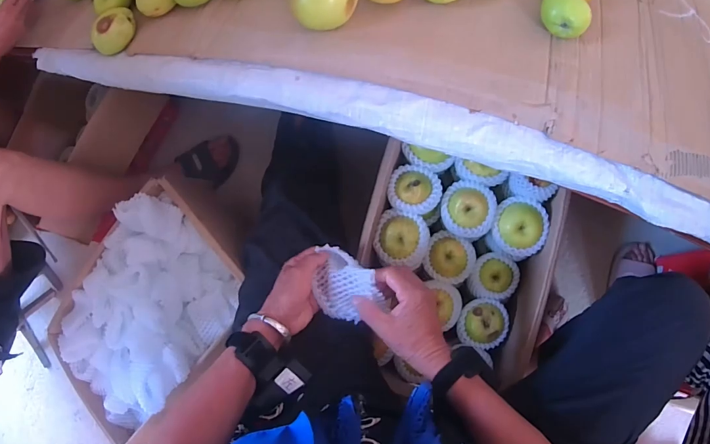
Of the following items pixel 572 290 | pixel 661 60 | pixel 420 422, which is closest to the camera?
pixel 420 422

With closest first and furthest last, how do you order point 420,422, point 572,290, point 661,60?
point 420,422, point 661,60, point 572,290

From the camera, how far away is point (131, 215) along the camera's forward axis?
0.535 metres

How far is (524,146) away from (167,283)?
541 millimetres

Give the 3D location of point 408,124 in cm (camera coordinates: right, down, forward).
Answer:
(5.4, -9.9, 39.8)

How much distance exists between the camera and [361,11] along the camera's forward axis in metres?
0.416

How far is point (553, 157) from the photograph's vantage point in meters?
0.373

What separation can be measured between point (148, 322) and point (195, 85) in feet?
1.146

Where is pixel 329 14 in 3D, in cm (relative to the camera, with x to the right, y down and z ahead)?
(-2.7, -21.8, 38.3)

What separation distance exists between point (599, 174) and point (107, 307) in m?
0.713

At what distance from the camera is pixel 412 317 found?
418 millimetres

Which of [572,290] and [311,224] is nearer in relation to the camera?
[311,224]

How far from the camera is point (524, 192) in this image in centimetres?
56.1

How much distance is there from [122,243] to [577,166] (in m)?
0.648

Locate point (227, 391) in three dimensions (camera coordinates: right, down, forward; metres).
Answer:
(-0.125, 0.163, 0.355)

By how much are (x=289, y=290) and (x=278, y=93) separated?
0.215 meters

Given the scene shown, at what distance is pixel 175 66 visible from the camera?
0.439 m

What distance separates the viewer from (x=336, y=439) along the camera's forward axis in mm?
320

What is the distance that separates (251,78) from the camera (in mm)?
425

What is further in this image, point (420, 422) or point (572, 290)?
point (572, 290)

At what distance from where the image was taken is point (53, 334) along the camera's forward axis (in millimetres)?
573

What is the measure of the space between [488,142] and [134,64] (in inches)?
17.90
